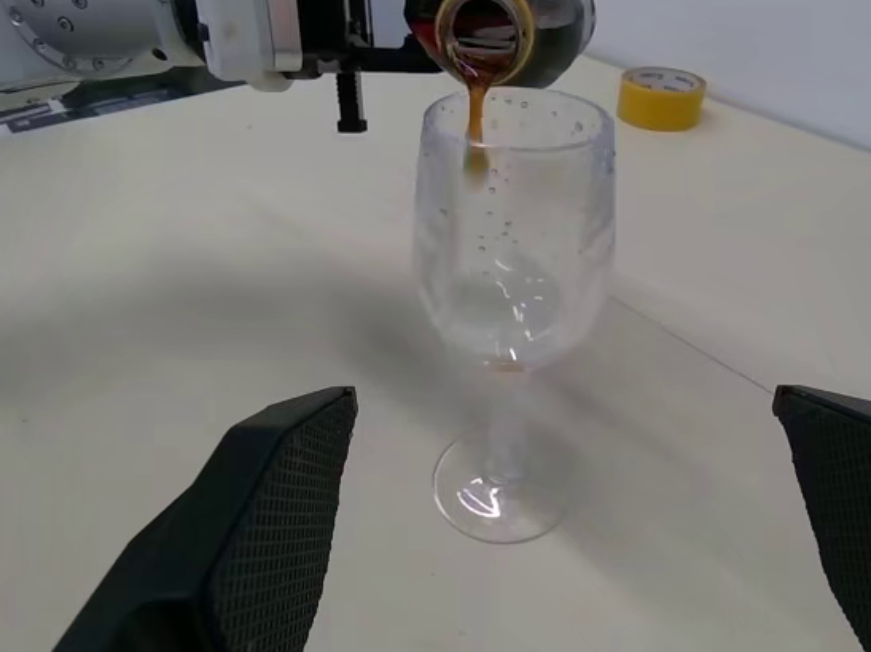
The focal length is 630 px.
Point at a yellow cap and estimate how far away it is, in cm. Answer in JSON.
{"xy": [660, 99], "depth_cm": 64.1}
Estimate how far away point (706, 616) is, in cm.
25.4
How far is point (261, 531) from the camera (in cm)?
6.6
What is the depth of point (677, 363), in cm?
37.2
